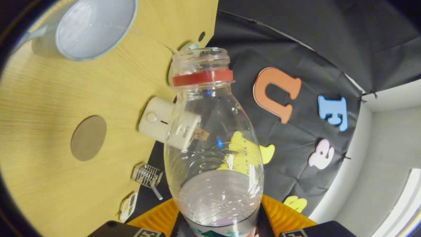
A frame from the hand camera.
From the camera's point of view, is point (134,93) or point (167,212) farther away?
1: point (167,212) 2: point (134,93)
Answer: 2: point (134,93)
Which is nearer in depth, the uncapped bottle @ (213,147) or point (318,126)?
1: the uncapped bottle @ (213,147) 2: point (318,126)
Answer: 1: the uncapped bottle @ (213,147)
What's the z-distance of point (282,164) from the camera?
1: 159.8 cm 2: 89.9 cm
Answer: 2: 89.9 cm
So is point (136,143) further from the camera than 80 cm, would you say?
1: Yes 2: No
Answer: 2: No
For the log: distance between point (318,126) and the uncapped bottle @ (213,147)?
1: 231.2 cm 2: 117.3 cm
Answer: 2: 117.3 cm
